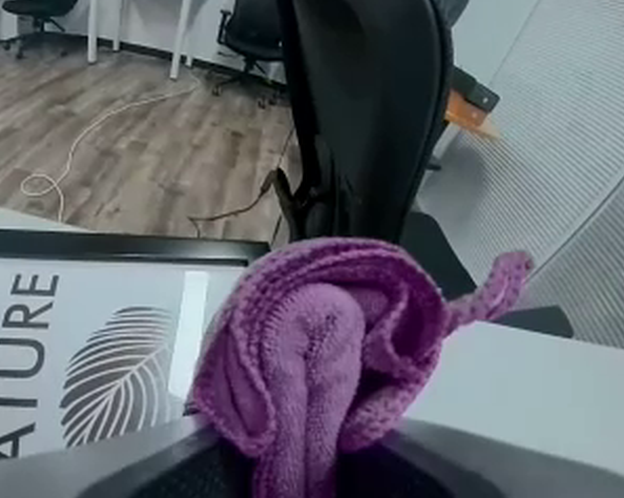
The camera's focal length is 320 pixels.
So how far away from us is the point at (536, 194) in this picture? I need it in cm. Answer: The camera is 139.7 centimeters from the point at (536, 194).
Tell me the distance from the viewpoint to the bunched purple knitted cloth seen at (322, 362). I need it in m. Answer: Depth: 0.079 meters.
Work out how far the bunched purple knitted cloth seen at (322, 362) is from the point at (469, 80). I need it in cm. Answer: Just about 143.2 centimeters.
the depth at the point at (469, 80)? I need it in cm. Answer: That's 114.5 centimeters.
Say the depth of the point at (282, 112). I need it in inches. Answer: Somewhere near 99.8 inches.
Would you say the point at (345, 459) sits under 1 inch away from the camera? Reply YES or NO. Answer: NO
